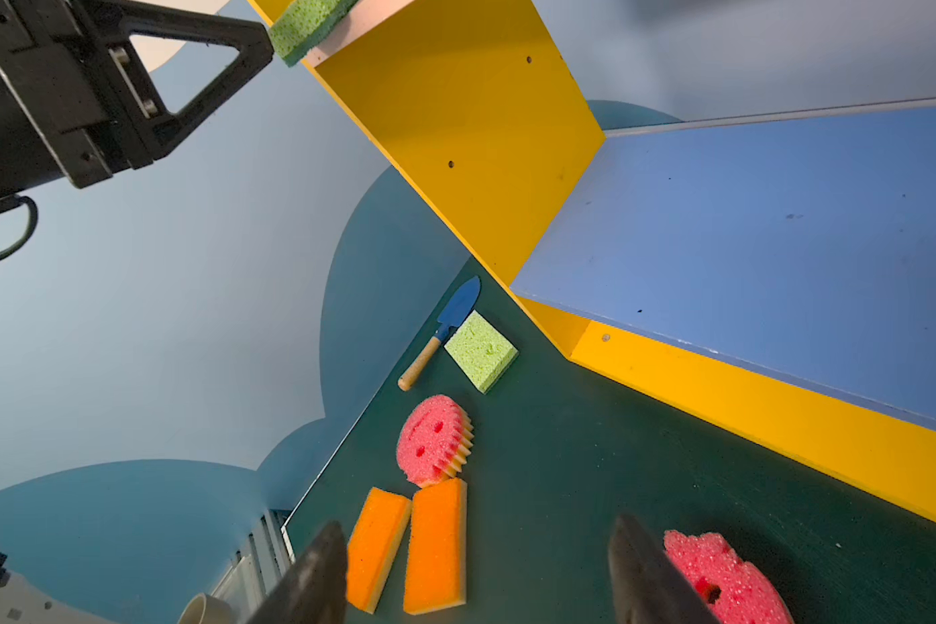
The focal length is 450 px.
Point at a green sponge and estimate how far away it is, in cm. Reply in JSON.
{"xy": [480, 350], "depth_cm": 63.1}
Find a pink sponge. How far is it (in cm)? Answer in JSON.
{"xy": [749, 607], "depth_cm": 29.1}
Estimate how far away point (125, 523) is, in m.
0.66
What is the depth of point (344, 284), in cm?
77.5
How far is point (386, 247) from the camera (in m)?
0.80
